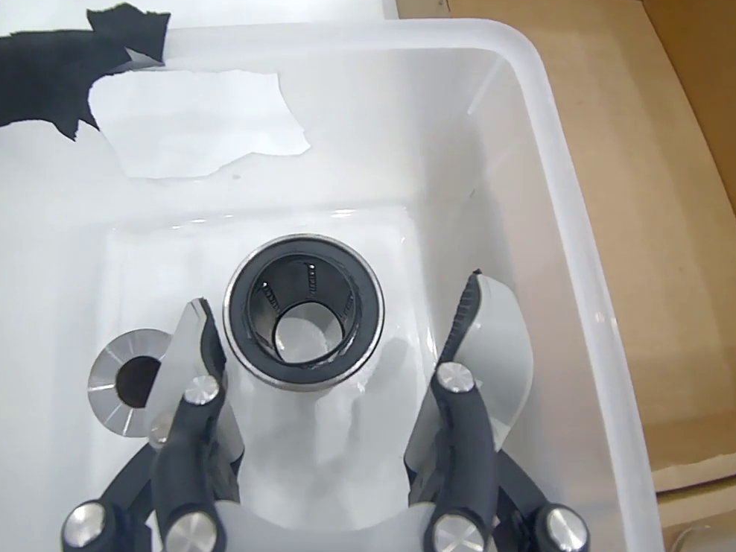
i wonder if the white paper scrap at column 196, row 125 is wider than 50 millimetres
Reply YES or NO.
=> YES.
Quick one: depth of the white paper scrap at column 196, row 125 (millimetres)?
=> 131 millimetres or so.
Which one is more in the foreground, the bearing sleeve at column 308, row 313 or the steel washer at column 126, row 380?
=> The steel washer is closest.
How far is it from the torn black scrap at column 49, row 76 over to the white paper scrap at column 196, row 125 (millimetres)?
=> Around 45 millimetres.
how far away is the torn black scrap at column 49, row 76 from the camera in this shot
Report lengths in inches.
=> 4.2 inches from the camera.
